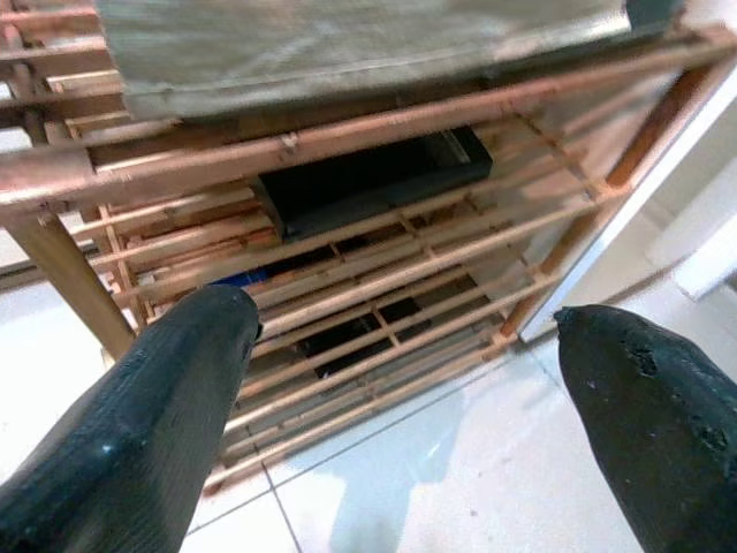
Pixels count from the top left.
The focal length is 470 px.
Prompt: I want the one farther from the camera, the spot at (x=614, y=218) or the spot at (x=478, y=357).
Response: spot at (x=478, y=357)

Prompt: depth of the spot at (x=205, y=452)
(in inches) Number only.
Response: 3.1

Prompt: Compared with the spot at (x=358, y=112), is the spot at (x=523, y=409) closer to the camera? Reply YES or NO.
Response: NO

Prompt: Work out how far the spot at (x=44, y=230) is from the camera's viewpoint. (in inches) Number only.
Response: 8.8

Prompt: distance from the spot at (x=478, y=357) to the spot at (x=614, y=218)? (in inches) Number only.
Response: 14.0

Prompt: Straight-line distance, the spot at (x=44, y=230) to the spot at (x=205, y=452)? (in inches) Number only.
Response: 7.9

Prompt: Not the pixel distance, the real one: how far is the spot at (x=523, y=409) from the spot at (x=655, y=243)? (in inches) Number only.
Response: 14.4

